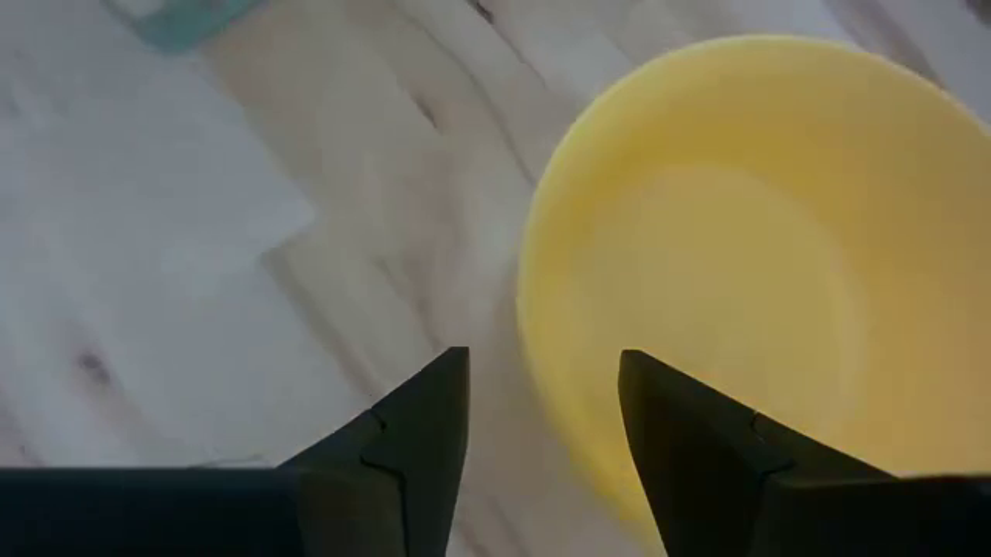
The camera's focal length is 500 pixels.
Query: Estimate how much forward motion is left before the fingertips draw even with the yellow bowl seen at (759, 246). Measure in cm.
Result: about 5.0 cm
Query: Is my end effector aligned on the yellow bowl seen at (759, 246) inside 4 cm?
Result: no
